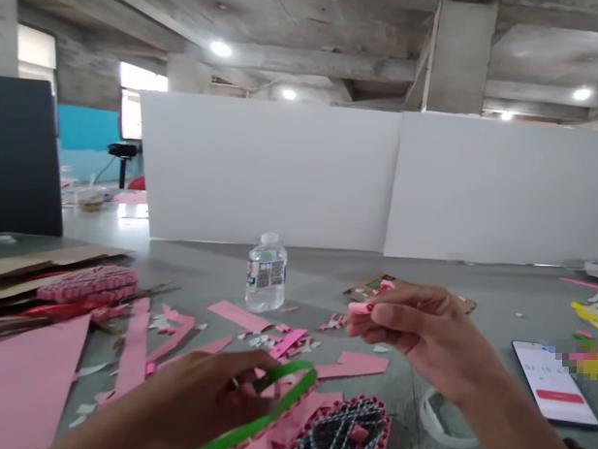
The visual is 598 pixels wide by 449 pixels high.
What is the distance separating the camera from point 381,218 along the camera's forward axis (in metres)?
0.974

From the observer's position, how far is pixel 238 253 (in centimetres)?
105.2

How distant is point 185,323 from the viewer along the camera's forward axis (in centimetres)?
72.7

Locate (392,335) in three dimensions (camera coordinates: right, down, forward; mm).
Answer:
(79, 121, 267)

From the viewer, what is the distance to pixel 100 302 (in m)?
0.838

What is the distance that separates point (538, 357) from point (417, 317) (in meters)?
0.484

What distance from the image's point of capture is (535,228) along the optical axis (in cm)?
84.0

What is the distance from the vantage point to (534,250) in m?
0.881

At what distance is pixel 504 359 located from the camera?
1.624 feet

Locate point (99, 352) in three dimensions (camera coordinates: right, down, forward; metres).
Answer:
(-0.283, 0.251, 0.664)

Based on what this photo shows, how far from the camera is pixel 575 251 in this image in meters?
0.861

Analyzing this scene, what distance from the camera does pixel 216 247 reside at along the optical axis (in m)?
1.124

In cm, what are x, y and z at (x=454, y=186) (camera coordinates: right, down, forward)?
(45.3, -13.9, 82.3)
